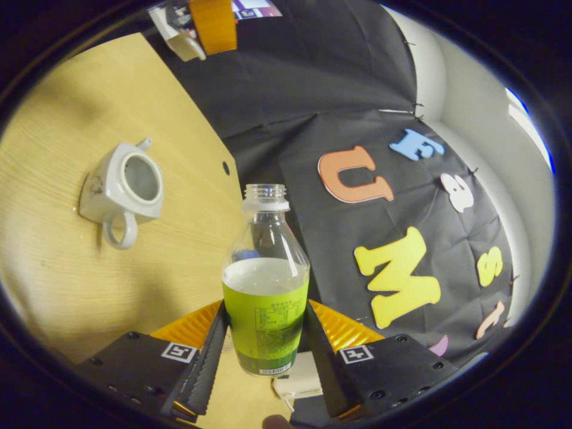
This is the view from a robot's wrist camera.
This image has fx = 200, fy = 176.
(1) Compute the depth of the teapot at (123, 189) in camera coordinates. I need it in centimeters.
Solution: 11.0 centimeters
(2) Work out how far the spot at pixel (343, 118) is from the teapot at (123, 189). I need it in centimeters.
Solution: 117.2 centimeters
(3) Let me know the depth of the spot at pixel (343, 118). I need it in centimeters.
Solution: 97.7 centimeters
